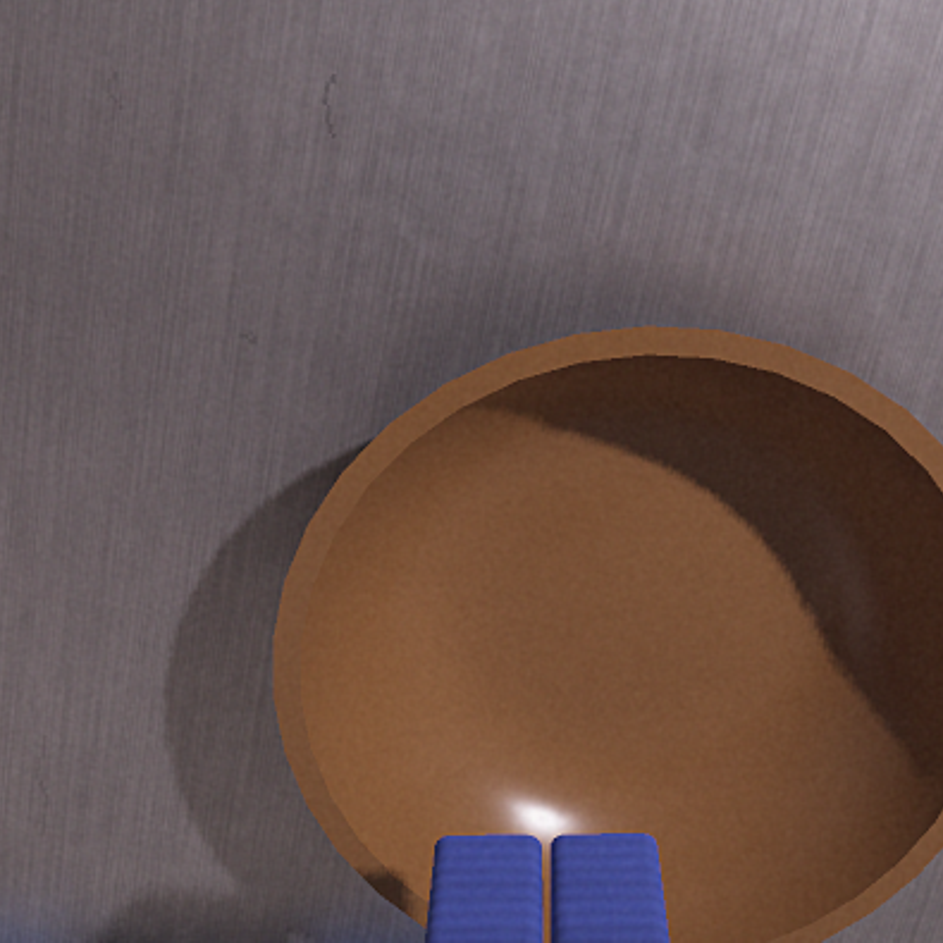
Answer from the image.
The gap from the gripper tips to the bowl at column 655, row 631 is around 49 millimetres.
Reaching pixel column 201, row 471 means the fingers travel 42 millimetres left, 20 millimetres up and 51 millimetres forward.
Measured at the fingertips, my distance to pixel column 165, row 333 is 78 millimetres.
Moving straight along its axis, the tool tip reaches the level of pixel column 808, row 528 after 47 millimetres.
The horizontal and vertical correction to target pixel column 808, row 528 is 32 millimetres right and 14 millimetres up.
